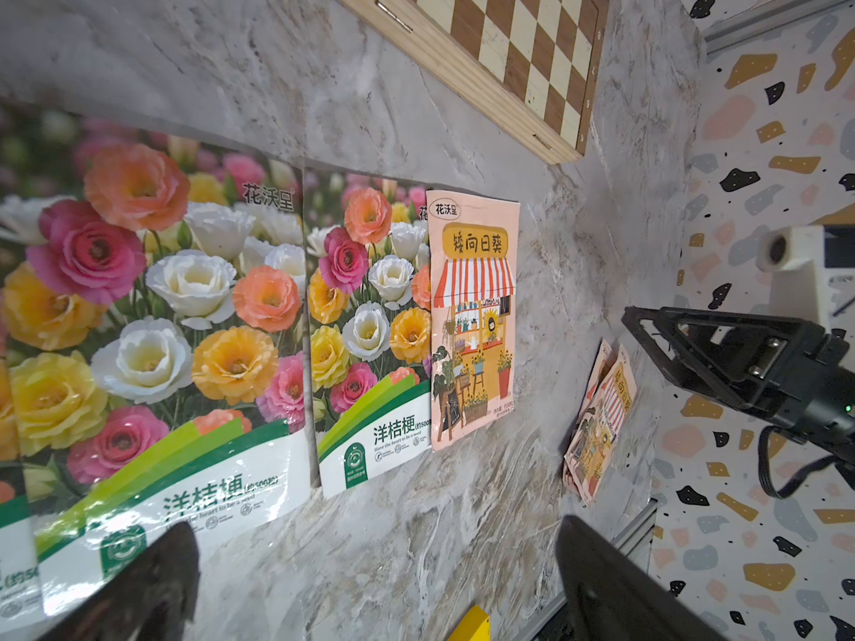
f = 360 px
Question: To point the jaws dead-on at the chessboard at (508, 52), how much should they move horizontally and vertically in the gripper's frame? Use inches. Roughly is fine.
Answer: 3in right; 5in up.

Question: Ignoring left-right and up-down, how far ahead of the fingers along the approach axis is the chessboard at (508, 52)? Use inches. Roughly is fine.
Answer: Around 9in.

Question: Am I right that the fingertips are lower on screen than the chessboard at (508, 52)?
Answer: Yes.

